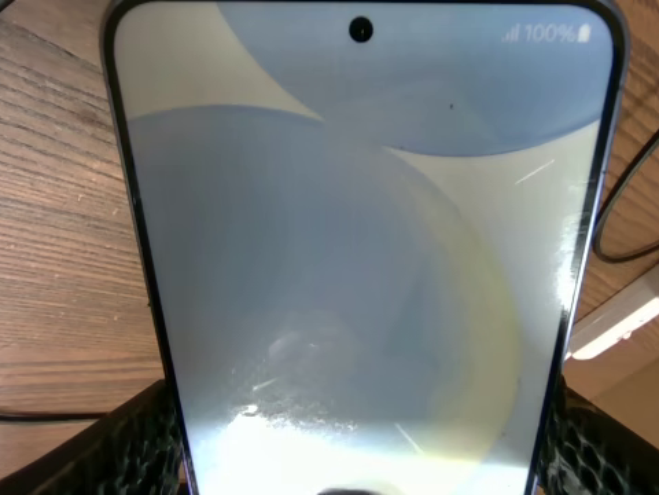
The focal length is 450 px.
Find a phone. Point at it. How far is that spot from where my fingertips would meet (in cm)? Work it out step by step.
Where the fingertips would meet: at (365, 406), depth ≈ 9.5 cm
Phone: at (364, 142), depth ≈ 6.7 cm
Ahead = object depth - fingertip depth = 6.7 - 9.5 = -2.8 cm
Right of the fingertips ≈ 0.0 cm
Down from the fingertips ≈ -5.0 cm
Straight-line distance = sqrt(ahead^2 + right^2 + down^2) = sqrt((-2.8)^2 + 0.0^2 + (-5.0)^2) = 5.7 cm
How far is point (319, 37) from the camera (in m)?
0.061
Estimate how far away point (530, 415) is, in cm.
8.4
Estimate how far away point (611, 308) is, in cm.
43.6
